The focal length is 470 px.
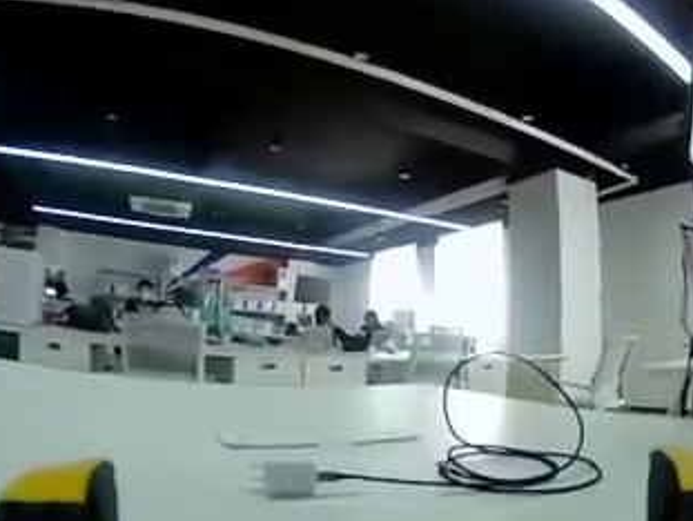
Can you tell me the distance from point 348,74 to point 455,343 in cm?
235.3

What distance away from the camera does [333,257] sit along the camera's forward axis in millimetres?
7171

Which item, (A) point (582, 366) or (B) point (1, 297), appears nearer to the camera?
(B) point (1, 297)

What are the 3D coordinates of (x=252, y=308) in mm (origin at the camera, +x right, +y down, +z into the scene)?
(-1378, 704, 6783)

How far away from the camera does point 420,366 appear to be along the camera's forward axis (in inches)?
114.36

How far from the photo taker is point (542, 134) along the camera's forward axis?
4216mm

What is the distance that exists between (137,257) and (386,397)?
631.0cm

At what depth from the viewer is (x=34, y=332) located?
2050mm

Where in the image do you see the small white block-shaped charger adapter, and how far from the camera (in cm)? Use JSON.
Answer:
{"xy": [288, 475], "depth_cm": 40.8}

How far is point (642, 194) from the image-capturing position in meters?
5.632

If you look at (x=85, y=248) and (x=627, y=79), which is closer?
(x=627, y=79)

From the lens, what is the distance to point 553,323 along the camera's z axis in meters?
4.738

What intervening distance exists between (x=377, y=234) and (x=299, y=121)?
293.3cm

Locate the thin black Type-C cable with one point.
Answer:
[511, 459]

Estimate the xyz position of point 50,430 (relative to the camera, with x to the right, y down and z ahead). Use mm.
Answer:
(-388, 222, 492)

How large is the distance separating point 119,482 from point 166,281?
264.52 inches

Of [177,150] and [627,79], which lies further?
[177,150]

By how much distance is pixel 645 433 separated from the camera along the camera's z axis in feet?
2.024

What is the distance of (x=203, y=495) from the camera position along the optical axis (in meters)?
0.389
